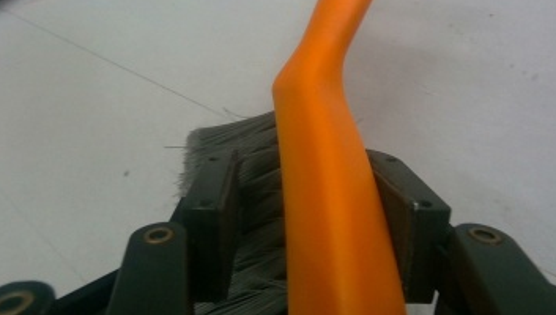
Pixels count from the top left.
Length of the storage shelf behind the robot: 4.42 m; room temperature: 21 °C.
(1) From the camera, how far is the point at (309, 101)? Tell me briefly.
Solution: 9.8 centimetres from the camera.
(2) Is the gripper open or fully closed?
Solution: Open, fingers apart
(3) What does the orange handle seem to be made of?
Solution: Smooth plastic
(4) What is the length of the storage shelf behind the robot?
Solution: 4.42 m
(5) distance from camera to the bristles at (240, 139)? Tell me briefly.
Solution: Somewhere near 14.8 centimetres.
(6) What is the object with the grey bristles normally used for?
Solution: Sweeping up dirt or dust
